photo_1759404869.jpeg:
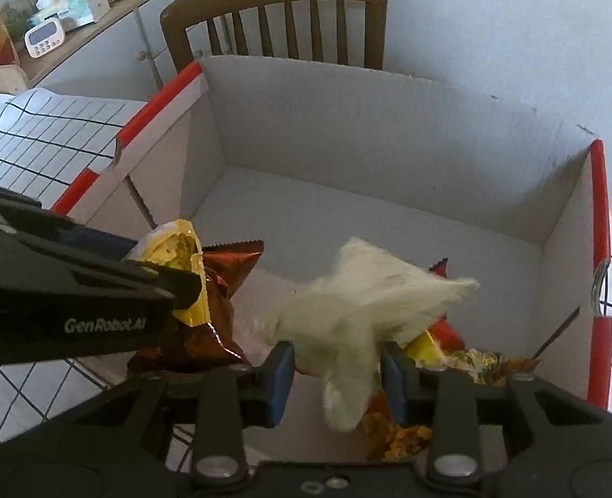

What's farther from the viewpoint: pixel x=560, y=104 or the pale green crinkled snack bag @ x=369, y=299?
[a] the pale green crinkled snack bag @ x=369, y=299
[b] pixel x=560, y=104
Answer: b
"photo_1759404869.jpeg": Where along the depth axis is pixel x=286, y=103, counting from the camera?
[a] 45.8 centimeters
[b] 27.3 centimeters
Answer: b
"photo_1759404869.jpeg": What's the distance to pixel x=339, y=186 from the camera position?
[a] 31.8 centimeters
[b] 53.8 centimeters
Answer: a
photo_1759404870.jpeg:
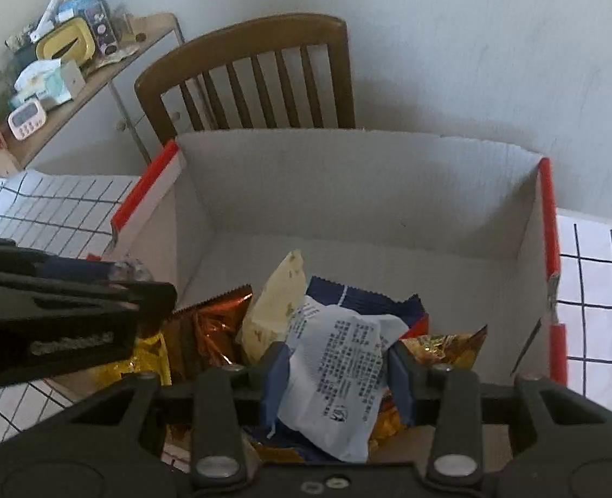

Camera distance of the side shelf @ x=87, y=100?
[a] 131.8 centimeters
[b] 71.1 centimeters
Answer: b
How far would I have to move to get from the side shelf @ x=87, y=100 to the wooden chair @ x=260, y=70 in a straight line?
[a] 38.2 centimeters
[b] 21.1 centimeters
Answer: a
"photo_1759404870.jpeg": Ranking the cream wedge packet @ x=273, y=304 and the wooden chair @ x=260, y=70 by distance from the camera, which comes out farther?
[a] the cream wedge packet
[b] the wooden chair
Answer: b
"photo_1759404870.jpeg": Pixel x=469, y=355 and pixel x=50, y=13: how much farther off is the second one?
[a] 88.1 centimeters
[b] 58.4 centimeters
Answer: b
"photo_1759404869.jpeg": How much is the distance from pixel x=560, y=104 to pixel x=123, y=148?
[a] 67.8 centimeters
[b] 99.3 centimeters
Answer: b
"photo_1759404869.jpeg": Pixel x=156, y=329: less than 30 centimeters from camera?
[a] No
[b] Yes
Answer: b
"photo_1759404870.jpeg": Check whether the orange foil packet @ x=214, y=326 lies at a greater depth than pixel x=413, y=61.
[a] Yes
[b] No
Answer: b
